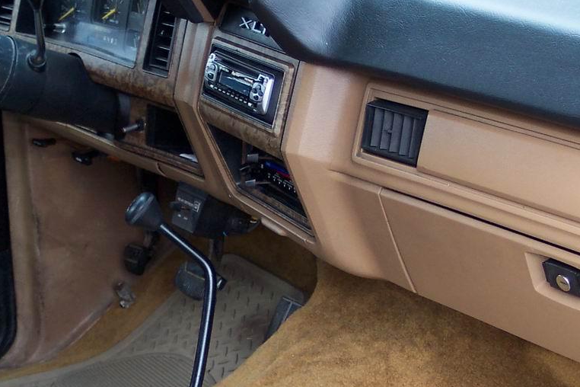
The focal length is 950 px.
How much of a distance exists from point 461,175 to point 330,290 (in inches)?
38.0

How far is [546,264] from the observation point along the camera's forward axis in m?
1.47

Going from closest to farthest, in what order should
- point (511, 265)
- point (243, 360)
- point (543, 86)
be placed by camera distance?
point (543, 86)
point (511, 265)
point (243, 360)

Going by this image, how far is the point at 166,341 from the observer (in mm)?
2641

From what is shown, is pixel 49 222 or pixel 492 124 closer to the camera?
pixel 492 124

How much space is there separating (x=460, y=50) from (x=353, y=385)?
0.98m

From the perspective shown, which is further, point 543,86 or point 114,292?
point 114,292

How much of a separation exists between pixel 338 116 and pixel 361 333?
786 millimetres

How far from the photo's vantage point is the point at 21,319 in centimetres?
266

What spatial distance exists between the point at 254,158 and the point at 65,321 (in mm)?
1048

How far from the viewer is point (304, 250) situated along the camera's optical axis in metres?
2.60

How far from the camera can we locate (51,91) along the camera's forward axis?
2.04 metres

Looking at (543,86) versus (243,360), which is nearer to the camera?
(543,86)

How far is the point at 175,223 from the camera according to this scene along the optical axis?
7.67 ft

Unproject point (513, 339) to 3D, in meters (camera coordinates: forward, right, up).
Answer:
(2.15, 0.50, -0.33)

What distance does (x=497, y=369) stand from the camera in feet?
6.90

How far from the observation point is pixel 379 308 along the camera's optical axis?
90.0 inches

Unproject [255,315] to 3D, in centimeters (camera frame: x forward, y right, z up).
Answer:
(257, -9, -33)

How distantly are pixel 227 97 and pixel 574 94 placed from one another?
0.71 metres

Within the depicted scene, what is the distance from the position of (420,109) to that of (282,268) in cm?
119

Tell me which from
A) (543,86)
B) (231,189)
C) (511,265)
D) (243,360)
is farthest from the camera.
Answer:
(243,360)

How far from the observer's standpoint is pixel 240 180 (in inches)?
78.5

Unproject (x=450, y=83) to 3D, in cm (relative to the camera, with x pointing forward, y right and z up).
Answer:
(139, 23, 16)
